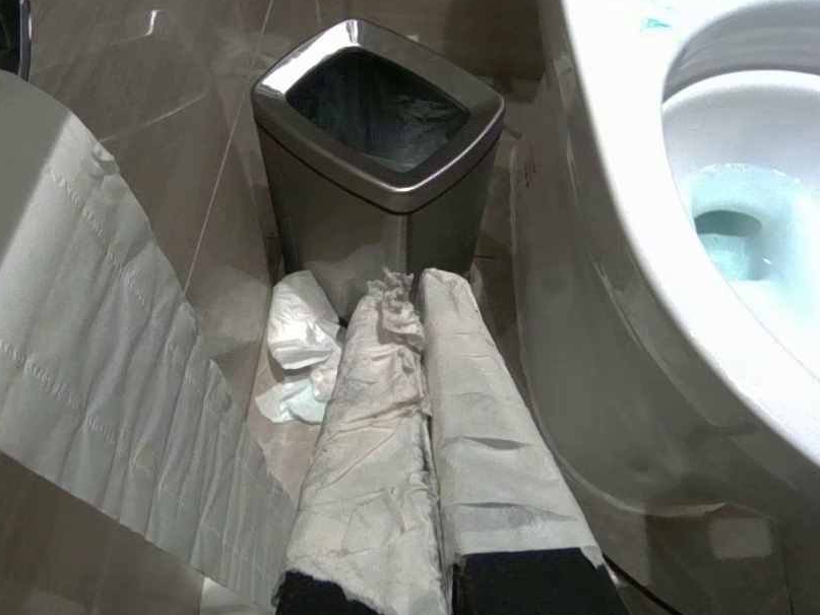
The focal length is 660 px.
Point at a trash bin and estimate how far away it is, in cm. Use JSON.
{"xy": [376, 117], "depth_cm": 76.0}
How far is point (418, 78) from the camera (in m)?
0.702
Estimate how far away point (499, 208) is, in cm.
97.3
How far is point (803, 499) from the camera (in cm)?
37.2
